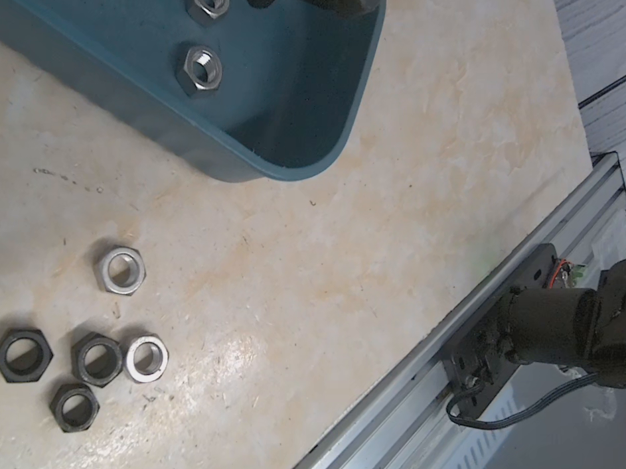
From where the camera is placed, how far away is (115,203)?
0.735 ft

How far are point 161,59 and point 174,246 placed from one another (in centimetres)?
10.0

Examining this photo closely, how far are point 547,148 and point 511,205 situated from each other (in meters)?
0.095

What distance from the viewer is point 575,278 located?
1.760ft

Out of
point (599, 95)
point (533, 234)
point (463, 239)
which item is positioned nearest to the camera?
point (463, 239)

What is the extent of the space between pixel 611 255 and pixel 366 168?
1.417 ft

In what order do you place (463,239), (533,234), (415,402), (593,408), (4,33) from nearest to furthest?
(4,33), (415,402), (463,239), (533,234), (593,408)

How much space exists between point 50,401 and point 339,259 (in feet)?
0.690

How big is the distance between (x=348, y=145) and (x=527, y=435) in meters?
0.339

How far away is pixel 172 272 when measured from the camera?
0.799 feet

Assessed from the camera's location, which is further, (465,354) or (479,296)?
(479,296)

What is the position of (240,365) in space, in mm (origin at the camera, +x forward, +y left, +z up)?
(270, 46, -77)

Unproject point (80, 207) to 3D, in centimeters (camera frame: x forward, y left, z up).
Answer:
(21.2, 12.0, 1.3)

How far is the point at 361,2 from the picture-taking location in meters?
0.174

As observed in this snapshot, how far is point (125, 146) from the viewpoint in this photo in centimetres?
23.0

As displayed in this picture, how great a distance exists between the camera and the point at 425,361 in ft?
1.282

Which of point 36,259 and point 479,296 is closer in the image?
point 36,259

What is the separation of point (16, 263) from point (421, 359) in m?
0.313

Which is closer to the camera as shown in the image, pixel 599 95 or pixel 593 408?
pixel 593 408

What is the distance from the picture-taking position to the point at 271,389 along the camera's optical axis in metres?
0.284

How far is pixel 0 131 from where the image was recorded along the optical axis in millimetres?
189

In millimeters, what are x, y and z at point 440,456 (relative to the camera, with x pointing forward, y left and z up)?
(394, -102, -175)

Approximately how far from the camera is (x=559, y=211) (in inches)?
22.31
